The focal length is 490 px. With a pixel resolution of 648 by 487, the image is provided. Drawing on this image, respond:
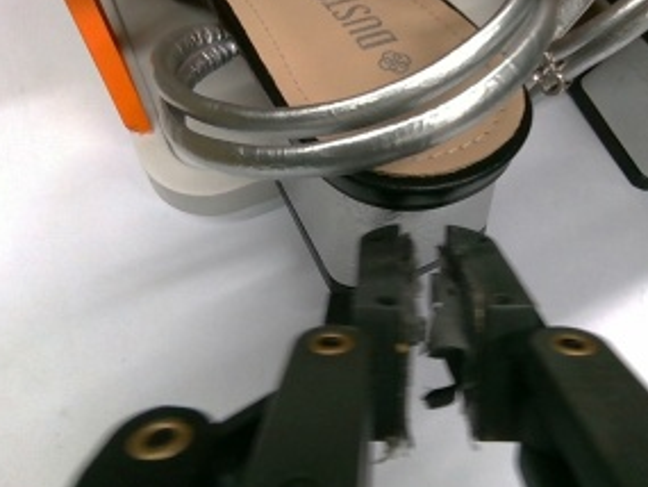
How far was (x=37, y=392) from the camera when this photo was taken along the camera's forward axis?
0.451 ft

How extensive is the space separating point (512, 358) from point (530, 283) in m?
0.086

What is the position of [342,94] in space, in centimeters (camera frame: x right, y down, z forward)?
(0.4, -3.2, 10.7)

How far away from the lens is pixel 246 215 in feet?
0.521

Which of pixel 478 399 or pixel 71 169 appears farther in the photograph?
pixel 71 169

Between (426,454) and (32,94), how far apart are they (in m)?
0.172

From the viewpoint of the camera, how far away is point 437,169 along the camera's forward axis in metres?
0.097

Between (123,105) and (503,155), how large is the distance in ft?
0.366

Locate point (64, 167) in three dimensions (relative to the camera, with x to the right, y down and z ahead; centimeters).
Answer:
(-8.2, -2.4, 16.6)

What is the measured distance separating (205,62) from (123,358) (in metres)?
0.083

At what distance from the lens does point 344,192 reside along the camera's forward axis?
94 millimetres

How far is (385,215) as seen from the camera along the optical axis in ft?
0.300

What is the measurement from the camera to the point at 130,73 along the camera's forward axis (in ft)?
0.501

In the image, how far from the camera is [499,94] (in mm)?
89

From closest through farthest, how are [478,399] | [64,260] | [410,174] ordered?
[478,399], [410,174], [64,260]

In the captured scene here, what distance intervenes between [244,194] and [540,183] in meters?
0.101

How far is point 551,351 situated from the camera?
0.066m

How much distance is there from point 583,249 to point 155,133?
0.467 feet

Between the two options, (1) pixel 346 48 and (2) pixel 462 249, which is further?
(1) pixel 346 48

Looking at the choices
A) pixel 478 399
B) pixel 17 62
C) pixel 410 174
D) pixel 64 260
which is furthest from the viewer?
pixel 17 62

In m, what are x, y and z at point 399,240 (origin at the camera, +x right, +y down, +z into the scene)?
(0.014, -0.001, 0.092)

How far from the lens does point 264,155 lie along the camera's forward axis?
0.096 m

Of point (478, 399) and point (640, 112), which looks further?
point (640, 112)
